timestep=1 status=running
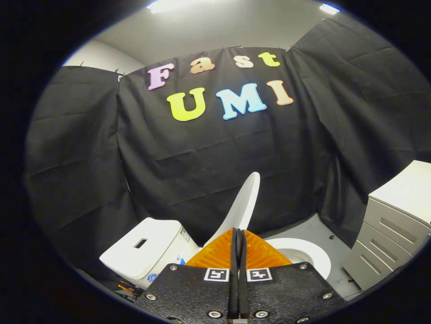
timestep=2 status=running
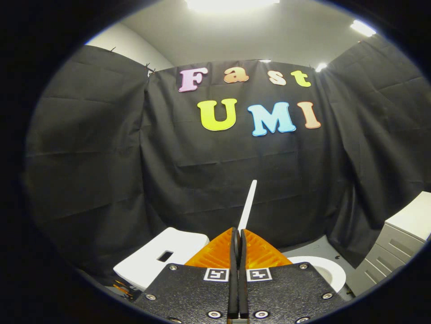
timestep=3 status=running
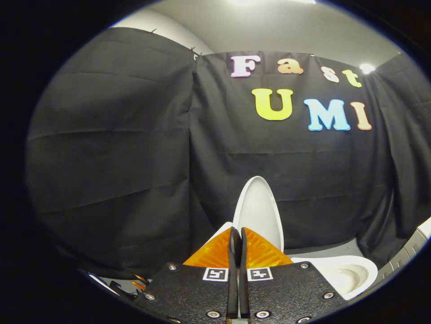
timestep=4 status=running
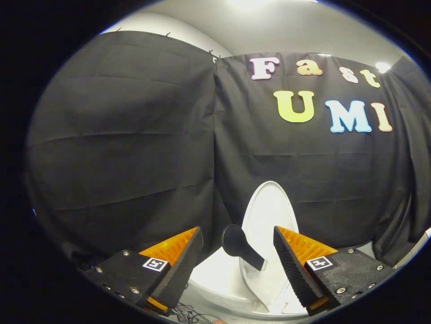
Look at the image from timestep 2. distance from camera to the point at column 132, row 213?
approximately 85.4 cm
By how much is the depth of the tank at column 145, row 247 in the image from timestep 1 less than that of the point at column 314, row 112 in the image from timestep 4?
55.1 cm
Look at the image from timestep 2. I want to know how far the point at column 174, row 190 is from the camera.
approximately 107.3 cm
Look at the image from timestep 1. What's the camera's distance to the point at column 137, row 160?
approximately 108.2 cm
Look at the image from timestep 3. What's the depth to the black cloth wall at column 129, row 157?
approximately 70.0 cm
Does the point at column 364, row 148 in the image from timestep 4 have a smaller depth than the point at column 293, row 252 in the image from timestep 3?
yes
